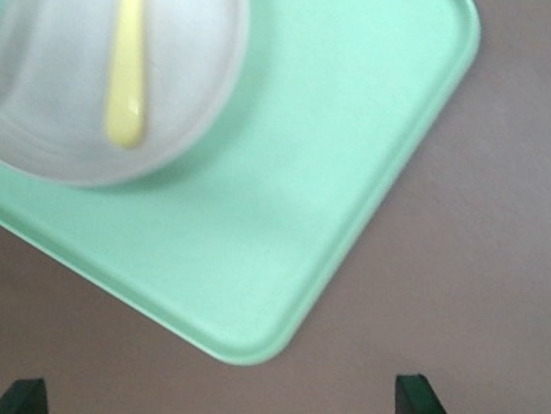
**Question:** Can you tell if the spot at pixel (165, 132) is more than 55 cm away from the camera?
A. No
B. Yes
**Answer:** A

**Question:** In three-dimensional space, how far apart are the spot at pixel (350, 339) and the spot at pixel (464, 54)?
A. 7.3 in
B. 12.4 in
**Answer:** A

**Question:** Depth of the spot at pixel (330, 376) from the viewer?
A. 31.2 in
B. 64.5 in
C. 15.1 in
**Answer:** C

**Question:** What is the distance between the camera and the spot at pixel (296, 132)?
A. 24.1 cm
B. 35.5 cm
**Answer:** B

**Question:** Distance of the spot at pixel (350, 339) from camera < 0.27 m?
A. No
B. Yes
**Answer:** A

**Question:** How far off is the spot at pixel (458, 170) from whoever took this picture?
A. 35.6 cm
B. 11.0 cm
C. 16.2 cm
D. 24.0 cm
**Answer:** A

